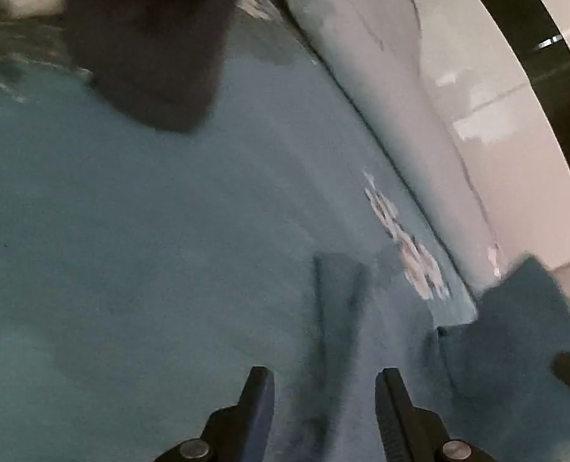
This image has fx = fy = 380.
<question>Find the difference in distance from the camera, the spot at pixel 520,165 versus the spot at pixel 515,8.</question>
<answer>30.2 cm</answer>
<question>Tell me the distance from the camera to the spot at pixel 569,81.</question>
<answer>138.3 cm</answer>
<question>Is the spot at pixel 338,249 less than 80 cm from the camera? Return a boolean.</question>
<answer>true</answer>
